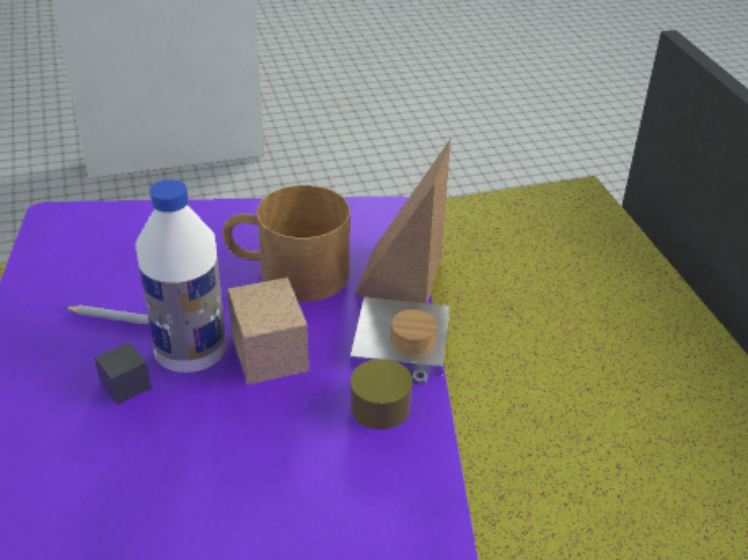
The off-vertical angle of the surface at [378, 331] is 90 deg.
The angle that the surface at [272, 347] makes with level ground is 90 deg.
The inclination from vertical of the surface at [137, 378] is 0 deg.
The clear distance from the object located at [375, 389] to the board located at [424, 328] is 1.9 centimeters.
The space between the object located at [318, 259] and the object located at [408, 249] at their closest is 1.2 centimeters.
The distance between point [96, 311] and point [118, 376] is 12.3 centimeters.
